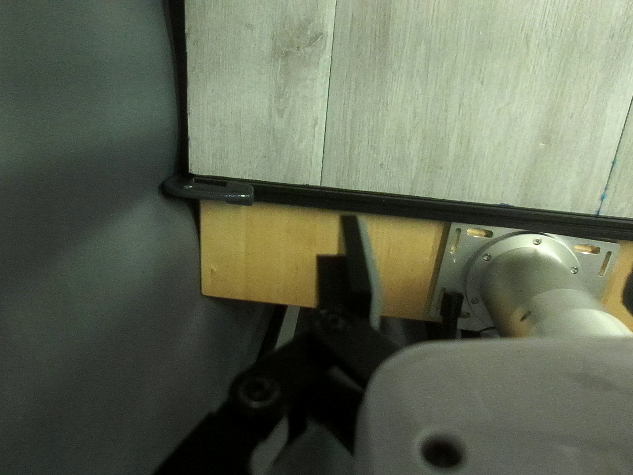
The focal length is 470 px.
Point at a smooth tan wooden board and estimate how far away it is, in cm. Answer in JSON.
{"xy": [483, 85], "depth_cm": 48.8}
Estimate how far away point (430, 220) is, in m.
0.530
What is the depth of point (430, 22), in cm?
47.3
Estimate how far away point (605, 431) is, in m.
0.067
